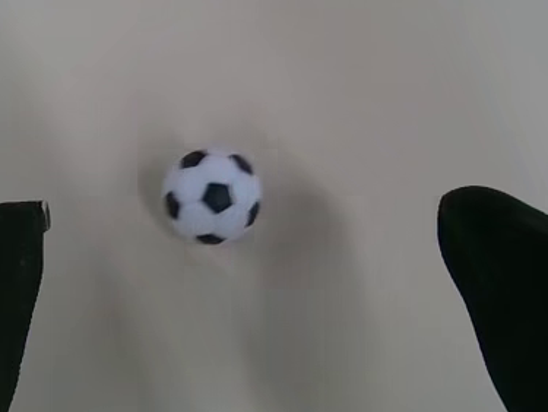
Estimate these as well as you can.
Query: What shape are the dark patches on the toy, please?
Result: They look like pentagons.
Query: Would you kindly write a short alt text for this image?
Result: A miniature football on a light surface between two dark gripper fingers.
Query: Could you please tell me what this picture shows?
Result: A small black and white soccer ball sits on a plain, pale surface, with dark gripper fingers visible at the left and right edges.
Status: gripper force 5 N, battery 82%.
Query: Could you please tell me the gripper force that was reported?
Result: 5 N
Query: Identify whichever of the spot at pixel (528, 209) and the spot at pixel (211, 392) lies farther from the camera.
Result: the spot at pixel (211, 392)
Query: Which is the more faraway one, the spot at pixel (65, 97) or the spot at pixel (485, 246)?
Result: the spot at pixel (65, 97)
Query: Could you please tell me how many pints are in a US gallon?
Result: 8 pints
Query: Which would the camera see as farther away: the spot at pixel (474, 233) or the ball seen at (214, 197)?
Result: the ball seen at (214, 197)
